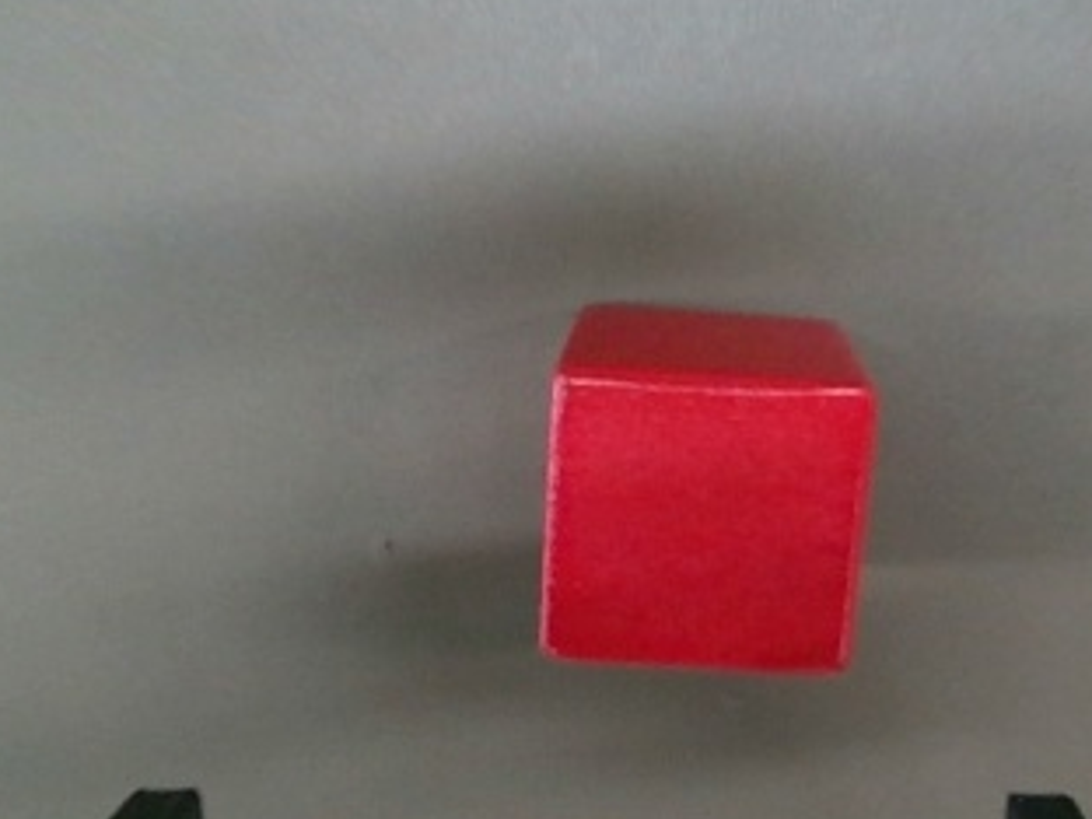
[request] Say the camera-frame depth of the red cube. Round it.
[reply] Around 21cm.
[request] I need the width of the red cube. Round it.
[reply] Around 5cm.
